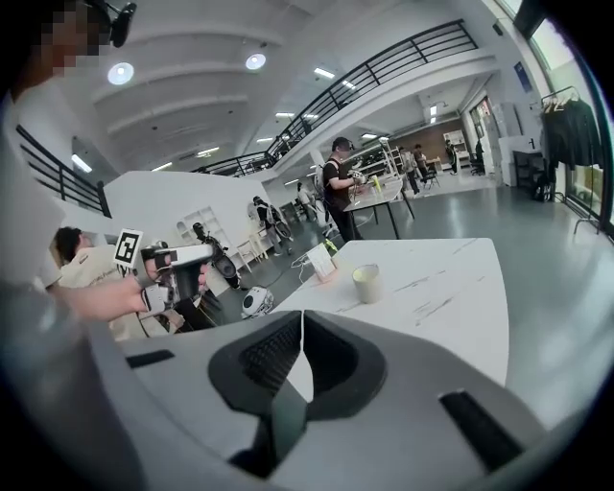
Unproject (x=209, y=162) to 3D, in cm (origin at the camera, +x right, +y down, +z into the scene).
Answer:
(-546.7, -450.8, 674.5)

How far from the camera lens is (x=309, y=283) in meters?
0.66

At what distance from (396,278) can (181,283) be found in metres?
0.59

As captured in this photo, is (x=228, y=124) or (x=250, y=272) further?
(x=228, y=124)

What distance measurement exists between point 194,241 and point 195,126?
576.4cm

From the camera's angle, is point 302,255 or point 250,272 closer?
point 302,255

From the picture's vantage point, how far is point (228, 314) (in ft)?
6.85

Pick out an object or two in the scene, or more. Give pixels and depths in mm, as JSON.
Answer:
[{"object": "cup", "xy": [366, 284], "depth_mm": 382}]

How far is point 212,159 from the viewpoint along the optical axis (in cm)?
678.1

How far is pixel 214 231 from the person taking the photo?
10.452ft

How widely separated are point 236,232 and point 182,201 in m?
1.54

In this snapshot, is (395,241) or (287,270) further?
(287,270)

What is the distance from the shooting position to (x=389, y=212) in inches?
57.33

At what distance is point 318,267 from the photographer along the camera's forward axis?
24.42 inches

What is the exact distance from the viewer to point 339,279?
1.927 feet

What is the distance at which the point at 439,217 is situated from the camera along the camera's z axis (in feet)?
6.27

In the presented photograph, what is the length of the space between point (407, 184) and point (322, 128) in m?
3.13

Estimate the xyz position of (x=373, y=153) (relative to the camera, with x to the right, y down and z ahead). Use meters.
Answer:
(1.894, -2.465, 3.485)
